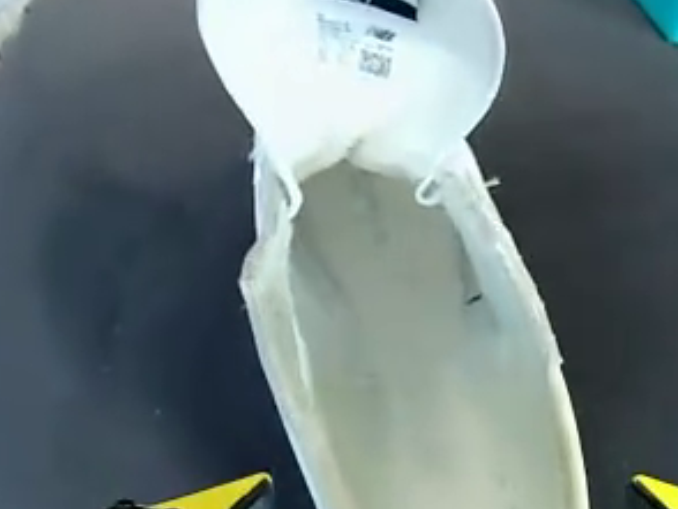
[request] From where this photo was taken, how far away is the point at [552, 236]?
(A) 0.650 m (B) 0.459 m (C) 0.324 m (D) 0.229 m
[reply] (D) 0.229 m
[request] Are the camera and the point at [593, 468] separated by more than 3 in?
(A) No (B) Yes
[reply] (B) Yes
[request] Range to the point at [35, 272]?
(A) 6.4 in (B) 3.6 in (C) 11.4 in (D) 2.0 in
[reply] (C) 11.4 in
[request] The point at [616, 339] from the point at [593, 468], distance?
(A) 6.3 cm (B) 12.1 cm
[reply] (A) 6.3 cm
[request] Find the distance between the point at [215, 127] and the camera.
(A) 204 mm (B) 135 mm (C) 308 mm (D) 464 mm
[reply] (C) 308 mm
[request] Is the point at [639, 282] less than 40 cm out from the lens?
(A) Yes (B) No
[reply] (A) Yes
